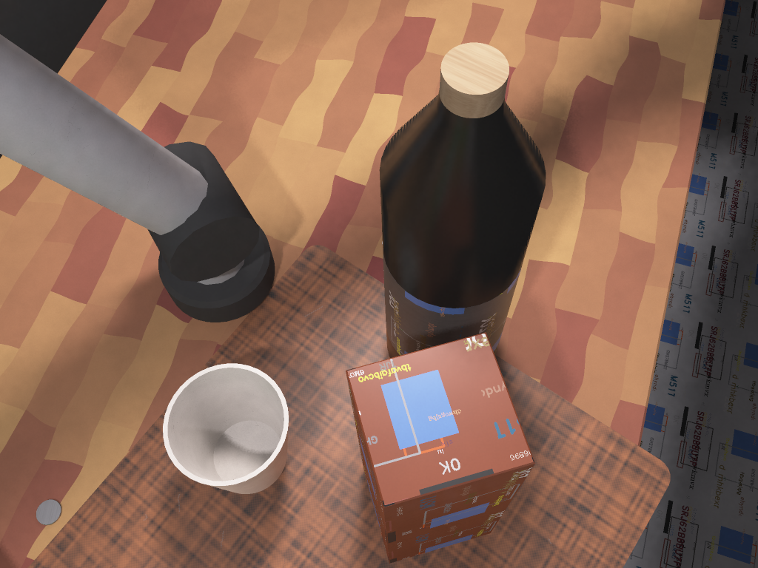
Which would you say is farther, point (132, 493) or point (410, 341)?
point (132, 493)

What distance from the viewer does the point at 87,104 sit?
0.422 meters

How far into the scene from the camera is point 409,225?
395mm

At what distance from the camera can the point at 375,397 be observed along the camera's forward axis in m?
0.381

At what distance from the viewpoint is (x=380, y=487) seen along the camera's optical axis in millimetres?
362

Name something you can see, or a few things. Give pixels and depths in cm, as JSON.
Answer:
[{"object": "box", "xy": [438, 444], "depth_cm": 37.0}, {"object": "cup", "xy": [229, 428], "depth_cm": 58.4}]

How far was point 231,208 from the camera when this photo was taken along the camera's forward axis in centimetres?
52.8

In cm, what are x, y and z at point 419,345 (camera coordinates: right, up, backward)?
(2.7, -4.1, -52.4)

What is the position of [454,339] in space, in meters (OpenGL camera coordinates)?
(0.049, -0.036, -0.501)

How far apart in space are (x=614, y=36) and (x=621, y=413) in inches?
15.12

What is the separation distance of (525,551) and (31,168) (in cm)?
40.4

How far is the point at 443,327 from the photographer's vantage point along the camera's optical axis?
48.5 cm

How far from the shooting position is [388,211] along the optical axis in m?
0.407

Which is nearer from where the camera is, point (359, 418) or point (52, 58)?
point (359, 418)

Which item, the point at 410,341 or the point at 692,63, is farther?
the point at 692,63

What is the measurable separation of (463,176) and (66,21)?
0.680 metres

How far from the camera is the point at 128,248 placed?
663 millimetres

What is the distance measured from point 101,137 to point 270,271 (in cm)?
21.9
